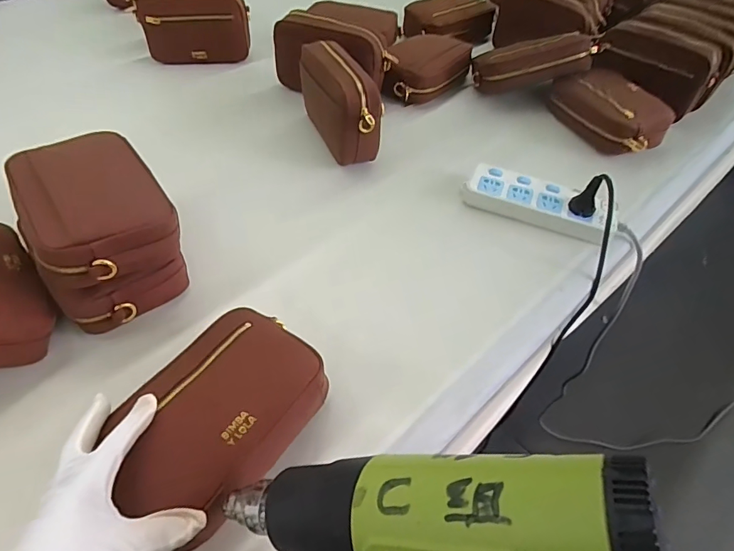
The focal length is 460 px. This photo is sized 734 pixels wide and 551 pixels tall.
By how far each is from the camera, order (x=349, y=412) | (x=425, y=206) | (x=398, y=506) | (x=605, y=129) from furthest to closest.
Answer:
(x=605, y=129) → (x=425, y=206) → (x=349, y=412) → (x=398, y=506)

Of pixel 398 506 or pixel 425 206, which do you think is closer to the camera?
pixel 398 506

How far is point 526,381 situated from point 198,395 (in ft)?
1.367

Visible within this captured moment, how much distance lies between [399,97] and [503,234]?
342 mm

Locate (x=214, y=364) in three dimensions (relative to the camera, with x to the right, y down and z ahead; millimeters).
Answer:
(-135, 79, 411)

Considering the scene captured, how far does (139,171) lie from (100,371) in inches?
8.43

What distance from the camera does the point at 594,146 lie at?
2.434 ft

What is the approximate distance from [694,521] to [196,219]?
63.35 inches

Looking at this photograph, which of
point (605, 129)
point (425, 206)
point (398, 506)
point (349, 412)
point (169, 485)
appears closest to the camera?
point (398, 506)

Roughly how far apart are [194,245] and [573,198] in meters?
0.497

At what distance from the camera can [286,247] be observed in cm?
59.8

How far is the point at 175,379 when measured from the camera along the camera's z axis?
399 millimetres

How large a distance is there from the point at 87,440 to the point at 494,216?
1.708 ft

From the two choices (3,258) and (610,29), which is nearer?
(3,258)

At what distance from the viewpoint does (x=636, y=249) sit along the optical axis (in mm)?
620

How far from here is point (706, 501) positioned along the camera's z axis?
131.9 centimetres

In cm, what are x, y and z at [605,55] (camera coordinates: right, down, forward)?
(39.8, -36.8, 77.6)

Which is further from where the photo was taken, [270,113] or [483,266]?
[270,113]

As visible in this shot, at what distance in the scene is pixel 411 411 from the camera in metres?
0.454

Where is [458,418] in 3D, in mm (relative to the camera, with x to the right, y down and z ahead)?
(89, 140, 453)

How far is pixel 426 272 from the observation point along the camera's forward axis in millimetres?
575

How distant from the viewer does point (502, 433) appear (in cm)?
128.7

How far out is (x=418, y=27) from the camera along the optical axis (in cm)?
91.4
